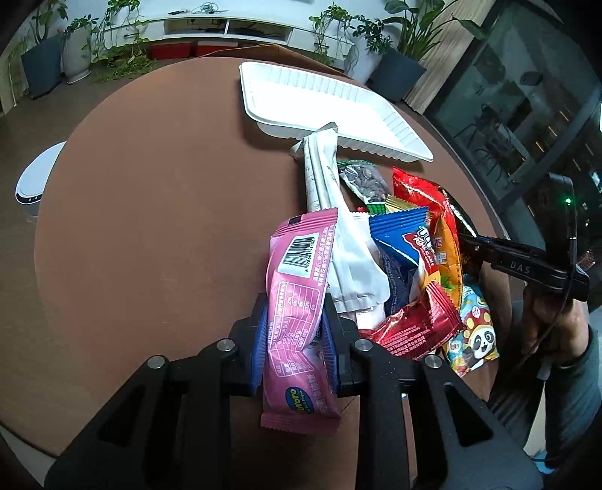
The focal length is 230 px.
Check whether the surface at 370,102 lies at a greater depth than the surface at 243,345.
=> Yep
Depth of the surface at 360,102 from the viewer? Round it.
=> It's about 0.39 m away.
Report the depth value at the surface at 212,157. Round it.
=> About 0.21 m.
